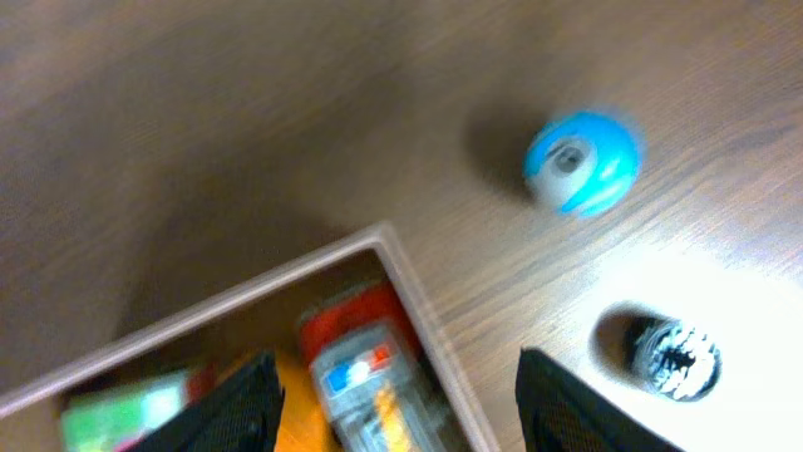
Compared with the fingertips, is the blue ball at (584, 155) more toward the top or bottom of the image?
top
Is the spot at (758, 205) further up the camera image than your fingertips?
yes
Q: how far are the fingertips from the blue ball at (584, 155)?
16.4 centimeters
